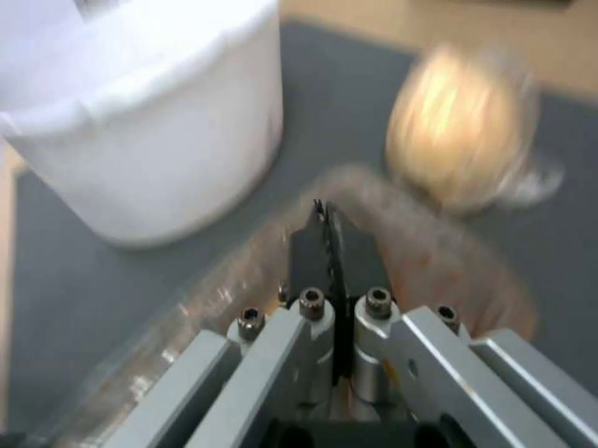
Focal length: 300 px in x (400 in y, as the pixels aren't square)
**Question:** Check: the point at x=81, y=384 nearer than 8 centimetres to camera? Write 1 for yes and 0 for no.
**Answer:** 0

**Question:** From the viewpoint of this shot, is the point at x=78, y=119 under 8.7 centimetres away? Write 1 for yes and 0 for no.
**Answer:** 0

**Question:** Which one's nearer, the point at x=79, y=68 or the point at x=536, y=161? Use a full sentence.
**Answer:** Comparing how far the point at x=79, y=68 and the point at x=536, y=161 are from the camera, the nearer is the point at x=536, y=161.

